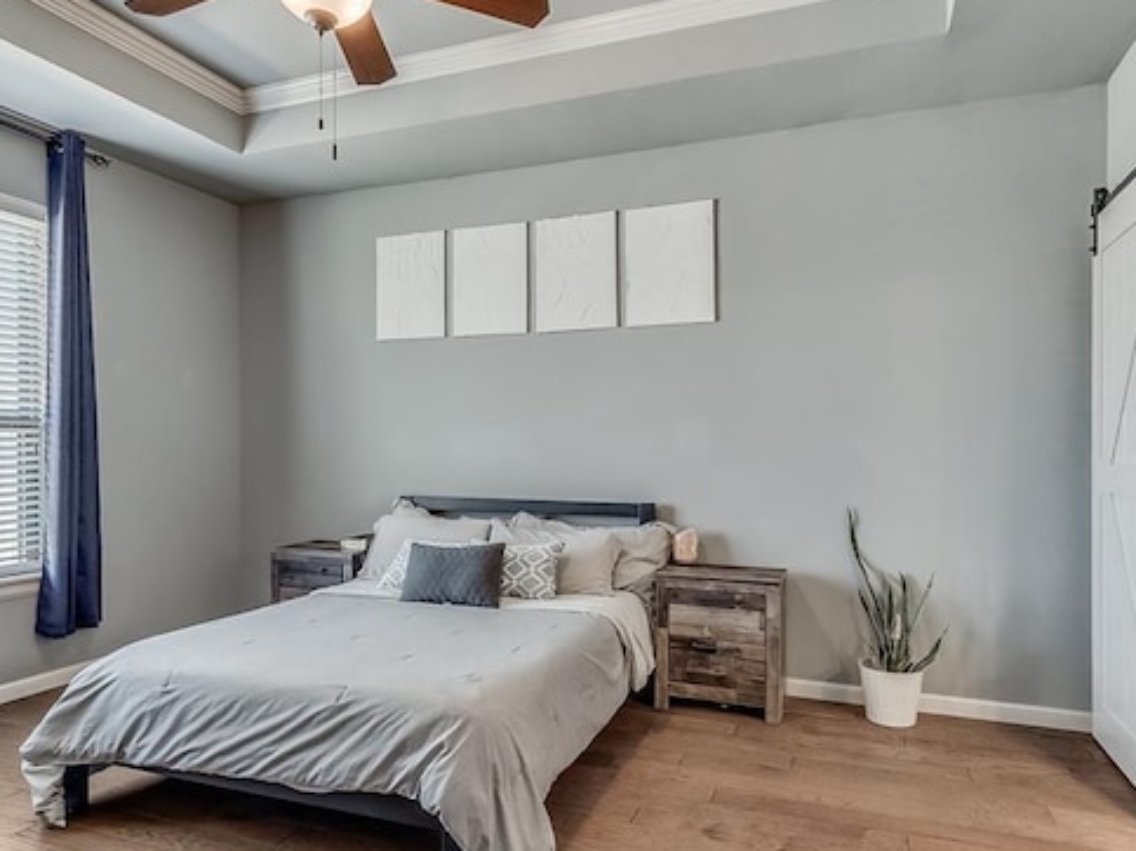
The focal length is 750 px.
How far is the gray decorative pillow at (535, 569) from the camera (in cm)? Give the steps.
Edge pixels: (502, 569), (558, 569)
Real size ≈ 26.6 cm
Apparent size = 558 - 502 = 56 px
Depth = focal length · real size / apparent size = 750 · 26.6 / 56 = 356.2 cm
